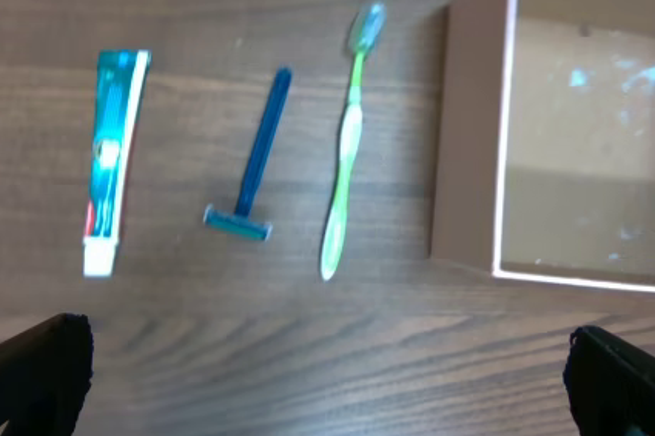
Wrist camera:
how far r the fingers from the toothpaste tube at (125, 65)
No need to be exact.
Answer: 11 inches
